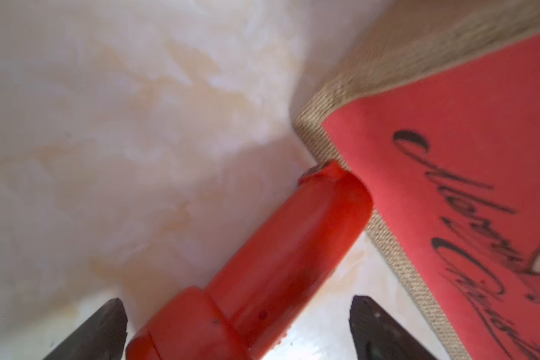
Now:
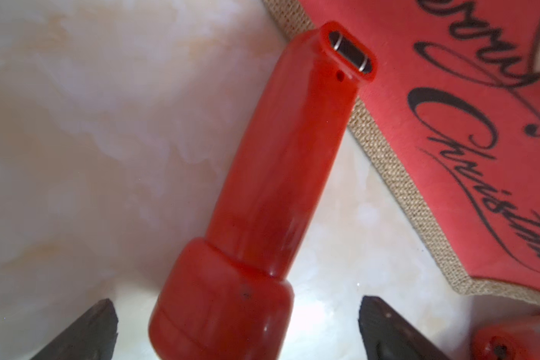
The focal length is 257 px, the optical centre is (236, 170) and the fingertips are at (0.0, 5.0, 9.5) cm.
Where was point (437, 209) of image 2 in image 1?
[452, 316]
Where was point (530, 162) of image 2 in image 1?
[530, 313]
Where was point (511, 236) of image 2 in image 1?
[514, 350]
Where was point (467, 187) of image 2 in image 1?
[478, 308]
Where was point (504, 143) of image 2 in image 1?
[509, 296]
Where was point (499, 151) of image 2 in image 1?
[506, 298]
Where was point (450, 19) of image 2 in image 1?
[470, 220]
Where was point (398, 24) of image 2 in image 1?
[427, 200]
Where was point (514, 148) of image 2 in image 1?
[517, 301]
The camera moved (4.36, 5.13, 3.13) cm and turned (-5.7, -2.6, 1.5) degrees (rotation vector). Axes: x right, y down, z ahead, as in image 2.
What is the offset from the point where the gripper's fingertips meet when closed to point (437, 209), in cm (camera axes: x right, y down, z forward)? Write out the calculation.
Same point in image 1: (452, 316)
Lens distortion: small, but non-square pixels can throw off triangulation
Estimated depth ≈ 14.6 cm
Right of the camera = (x - centre x) × depth / focal length = (437 - 236) × 14.6 / 257 = 11.4 cm
Down from the camera = (y - centre y) × depth / focal length = (209 - 170) × 14.6 / 257 = 2.2 cm
Offset = (right, down, depth) - fingertips = (11.4, 2.2, 14.6) - (0.0, 5.0, 9.5) = (11.4, -2.8, 5.1) cm
Between the fingers? no
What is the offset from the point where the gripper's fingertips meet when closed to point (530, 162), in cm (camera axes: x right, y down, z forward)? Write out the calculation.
Same point in image 1: (530, 313)
Lens distortion: small, but non-square pixels can throw off triangulation
Estimated depth ≈ 9.4 cm
Right of the camera = (x - centre x) × depth / focal length = (530 - 236) × 9.4 / 257 = 10.8 cm
Down from the camera = (y - centre y) × depth / focal length = (162 - 170) × 9.4 / 257 = -0.3 cm
Offset = (right, down, depth) - fingertips = (10.8, -0.3, 9.4) - (0.0, 5.0, 9.5) = (10.8, -5.3, -0.1) cm
Between the fingers? no
